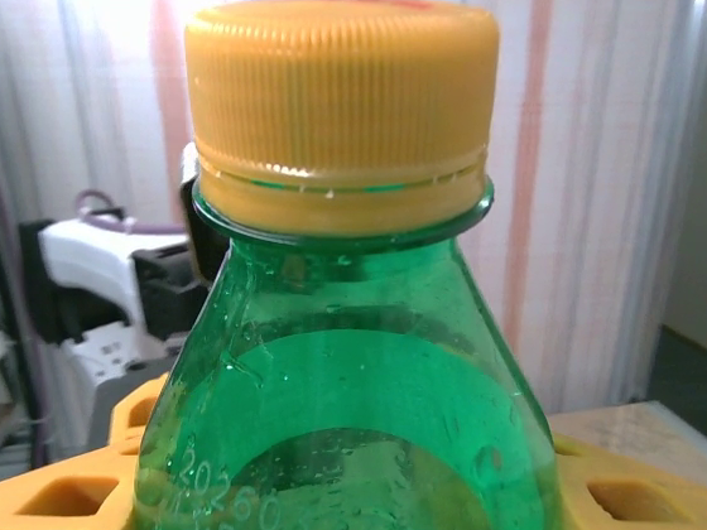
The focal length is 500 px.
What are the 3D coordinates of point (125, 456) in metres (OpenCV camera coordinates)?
(-0.036, 0.030, 0.077)

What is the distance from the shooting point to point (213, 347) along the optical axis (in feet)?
0.20

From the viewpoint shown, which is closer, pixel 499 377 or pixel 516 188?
pixel 499 377

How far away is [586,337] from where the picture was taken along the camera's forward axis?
0.90 meters

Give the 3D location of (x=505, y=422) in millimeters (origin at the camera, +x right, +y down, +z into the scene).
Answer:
(19, 20, 63)

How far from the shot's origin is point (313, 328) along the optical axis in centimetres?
5.8

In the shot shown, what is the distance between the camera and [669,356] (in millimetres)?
2577

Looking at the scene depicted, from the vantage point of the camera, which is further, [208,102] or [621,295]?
[621,295]

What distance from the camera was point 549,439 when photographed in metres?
0.07

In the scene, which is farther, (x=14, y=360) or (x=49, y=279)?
(x=14, y=360)

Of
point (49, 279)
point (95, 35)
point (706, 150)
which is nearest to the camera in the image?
point (49, 279)

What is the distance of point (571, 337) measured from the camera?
0.90 metres

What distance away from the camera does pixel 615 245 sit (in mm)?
854

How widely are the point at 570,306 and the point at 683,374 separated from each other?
2.00 metres

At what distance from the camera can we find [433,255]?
6.1cm

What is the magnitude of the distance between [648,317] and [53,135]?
989 millimetres

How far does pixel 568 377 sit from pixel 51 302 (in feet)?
2.79

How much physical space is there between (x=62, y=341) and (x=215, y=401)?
485 millimetres

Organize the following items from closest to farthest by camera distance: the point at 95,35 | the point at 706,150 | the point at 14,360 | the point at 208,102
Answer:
1. the point at 208,102
2. the point at 95,35
3. the point at 14,360
4. the point at 706,150

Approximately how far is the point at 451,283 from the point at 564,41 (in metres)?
0.80

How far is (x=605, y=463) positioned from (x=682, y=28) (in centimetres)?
90.1

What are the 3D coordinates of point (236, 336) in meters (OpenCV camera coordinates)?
(-0.014, 0.009, 0.060)

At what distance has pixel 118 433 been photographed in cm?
13.2
